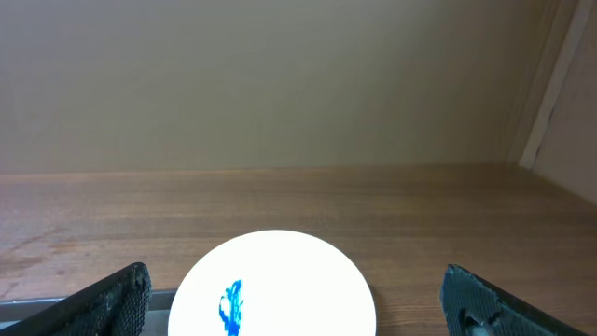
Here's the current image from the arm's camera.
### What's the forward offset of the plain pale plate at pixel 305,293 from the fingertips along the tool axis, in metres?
around 0.156 metres

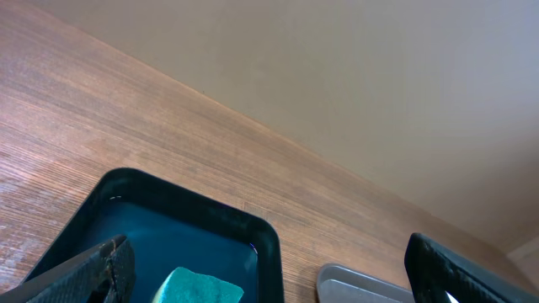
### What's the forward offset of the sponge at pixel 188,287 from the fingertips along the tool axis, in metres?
around 0.076 metres

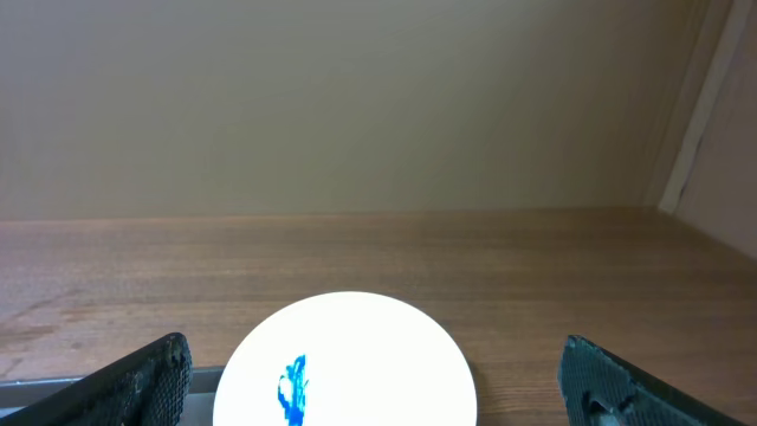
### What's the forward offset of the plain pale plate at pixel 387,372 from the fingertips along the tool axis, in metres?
around 0.155 metres

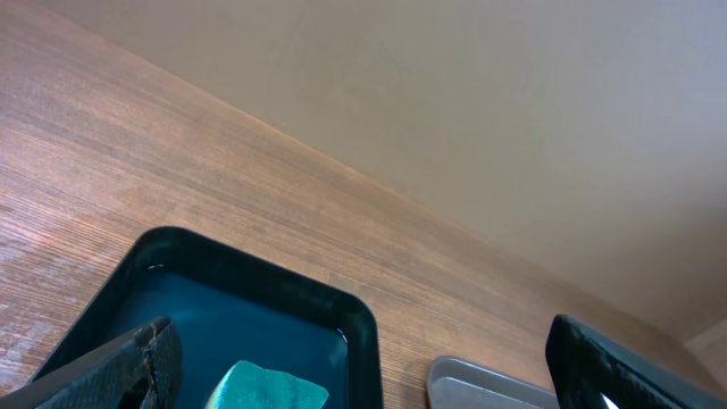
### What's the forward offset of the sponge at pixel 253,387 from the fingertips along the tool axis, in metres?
around 0.076 metres

